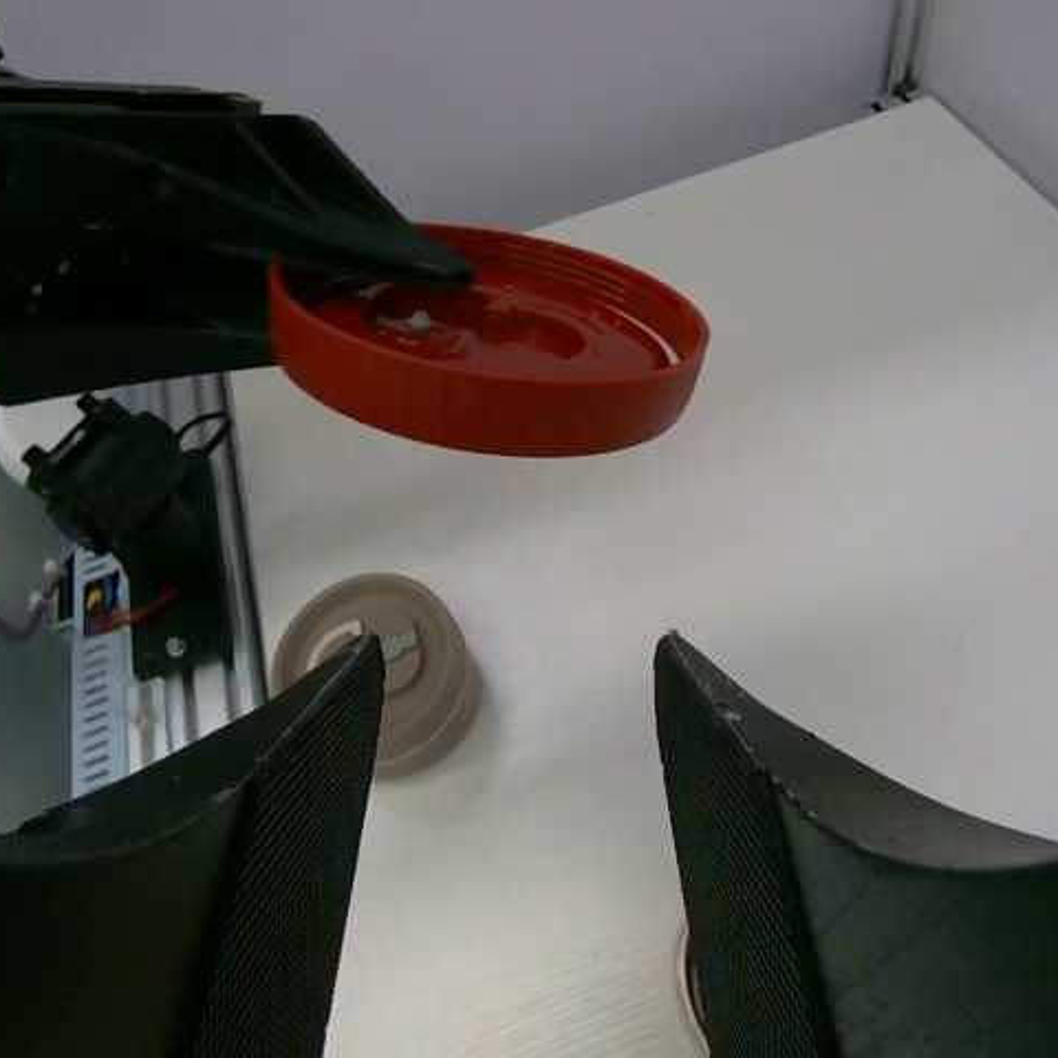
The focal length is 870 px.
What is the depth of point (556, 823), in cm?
50.2
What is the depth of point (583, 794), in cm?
50.8
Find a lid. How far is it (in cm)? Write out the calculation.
Location: (567, 353)
Endpoints: (273, 311), (698, 372)
Span in the image = sqrt((698 - 273)^2 + (372 - 311)^2) = 429 px
Actual span ≈ 10.6 cm
Depth = focal length * actual span / span in the image = 870 * 10.6 / 429 = 21.5 cm
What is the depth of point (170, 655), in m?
0.599
